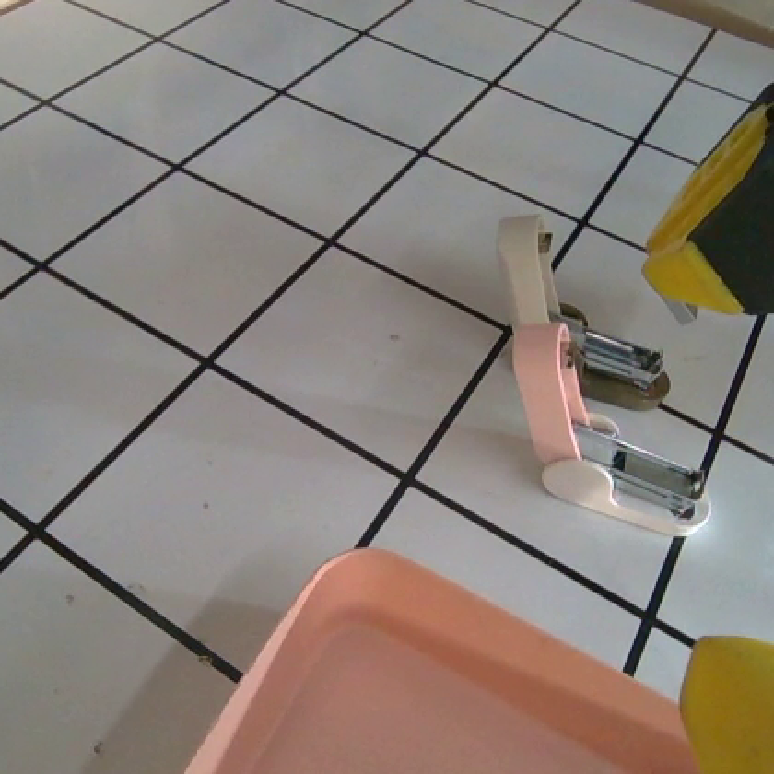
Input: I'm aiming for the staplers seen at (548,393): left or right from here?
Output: right
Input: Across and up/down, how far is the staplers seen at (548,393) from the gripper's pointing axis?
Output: 7.9 centimetres to the right, 3.6 centimetres down.
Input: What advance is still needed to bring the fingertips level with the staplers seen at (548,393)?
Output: Roughly 15.9 centimetres.
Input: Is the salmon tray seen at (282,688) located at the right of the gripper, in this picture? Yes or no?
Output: no
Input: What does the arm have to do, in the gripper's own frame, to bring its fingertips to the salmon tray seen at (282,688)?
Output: 1.2 centimetres to the left, 11.0 centimetres down, 9.8 centimetres forward.
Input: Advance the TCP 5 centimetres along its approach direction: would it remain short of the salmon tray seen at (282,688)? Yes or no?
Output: yes
